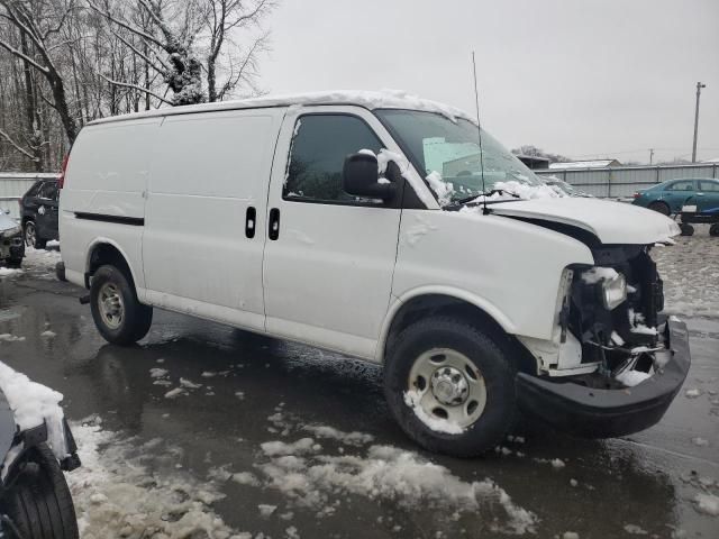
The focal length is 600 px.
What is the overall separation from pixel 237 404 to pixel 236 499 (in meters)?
1.36

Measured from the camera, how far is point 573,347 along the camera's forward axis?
10.8 ft

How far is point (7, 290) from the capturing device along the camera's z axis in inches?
373

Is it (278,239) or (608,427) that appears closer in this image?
(608,427)

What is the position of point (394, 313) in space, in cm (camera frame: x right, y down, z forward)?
(22, 28, 375)

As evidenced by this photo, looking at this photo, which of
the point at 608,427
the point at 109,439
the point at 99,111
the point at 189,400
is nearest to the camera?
the point at 608,427

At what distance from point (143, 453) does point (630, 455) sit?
3.01 meters

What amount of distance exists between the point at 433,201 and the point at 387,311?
0.74 meters

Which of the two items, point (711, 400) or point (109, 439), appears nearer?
point (109, 439)

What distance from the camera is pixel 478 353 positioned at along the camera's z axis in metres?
3.39

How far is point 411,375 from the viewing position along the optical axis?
12.1 feet

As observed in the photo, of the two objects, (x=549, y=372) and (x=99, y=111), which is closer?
(x=549, y=372)

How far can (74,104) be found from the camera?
30.5 m

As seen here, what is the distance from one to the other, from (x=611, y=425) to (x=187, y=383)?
3.28 metres

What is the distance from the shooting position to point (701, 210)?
60.5ft

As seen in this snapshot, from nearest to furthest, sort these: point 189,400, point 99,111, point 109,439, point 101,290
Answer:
point 109,439 → point 189,400 → point 101,290 → point 99,111

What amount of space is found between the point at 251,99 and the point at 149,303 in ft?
6.84

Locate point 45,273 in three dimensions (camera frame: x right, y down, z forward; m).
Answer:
(-5.81, 0.07, 11.17)

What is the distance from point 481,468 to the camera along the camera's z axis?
3504 mm

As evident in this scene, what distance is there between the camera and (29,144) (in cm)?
3103

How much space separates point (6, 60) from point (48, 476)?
38.8m

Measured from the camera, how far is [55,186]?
13.5 metres

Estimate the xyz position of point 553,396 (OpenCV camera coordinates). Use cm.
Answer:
(100, 66, 312)
